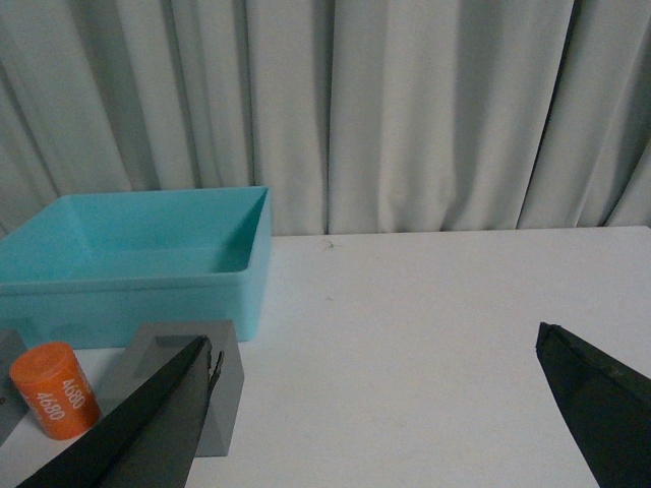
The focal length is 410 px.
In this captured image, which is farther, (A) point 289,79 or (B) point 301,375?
(A) point 289,79

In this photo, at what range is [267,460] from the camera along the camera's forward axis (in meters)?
0.356

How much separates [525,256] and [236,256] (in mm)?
455

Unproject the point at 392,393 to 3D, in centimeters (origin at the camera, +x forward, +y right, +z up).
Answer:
(41.4, 6.8, -14.9)

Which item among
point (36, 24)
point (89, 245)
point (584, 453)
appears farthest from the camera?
point (89, 245)

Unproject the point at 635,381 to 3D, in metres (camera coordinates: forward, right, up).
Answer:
(0.075, 0.058, -0.025)

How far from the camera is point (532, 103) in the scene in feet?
1.842

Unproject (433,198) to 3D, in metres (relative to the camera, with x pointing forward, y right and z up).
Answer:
(0.672, 0.179, 0.083)

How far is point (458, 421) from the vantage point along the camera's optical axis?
384 millimetres

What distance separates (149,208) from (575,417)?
2.119 ft

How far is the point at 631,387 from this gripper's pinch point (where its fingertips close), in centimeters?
5.5

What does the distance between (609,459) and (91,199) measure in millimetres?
695

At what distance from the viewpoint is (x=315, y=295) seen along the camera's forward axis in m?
0.559

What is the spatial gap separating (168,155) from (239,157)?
4.11 inches

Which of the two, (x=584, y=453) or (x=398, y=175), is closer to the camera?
(x=584, y=453)

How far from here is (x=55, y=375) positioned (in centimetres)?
34.2

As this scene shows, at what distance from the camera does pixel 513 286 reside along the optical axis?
569 mm

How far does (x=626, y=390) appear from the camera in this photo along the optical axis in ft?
0.240

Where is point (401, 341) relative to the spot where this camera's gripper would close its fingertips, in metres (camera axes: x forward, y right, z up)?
(0.380, 0.081, -0.087)

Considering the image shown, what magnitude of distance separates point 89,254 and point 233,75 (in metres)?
0.369

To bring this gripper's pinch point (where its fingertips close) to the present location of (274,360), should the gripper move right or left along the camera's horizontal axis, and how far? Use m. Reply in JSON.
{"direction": "left", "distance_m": 0.066}

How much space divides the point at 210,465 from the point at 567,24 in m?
0.640

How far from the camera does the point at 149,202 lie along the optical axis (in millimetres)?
628

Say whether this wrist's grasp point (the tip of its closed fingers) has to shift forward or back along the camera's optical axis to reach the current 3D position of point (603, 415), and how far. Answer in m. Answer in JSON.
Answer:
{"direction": "back", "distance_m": 0.021}

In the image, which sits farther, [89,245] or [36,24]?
[89,245]

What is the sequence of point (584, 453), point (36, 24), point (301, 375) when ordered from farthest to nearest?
1. point (36, 24)
2. point (301, 375)
3. point (584, 453)

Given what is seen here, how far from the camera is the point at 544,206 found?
2.205 feet
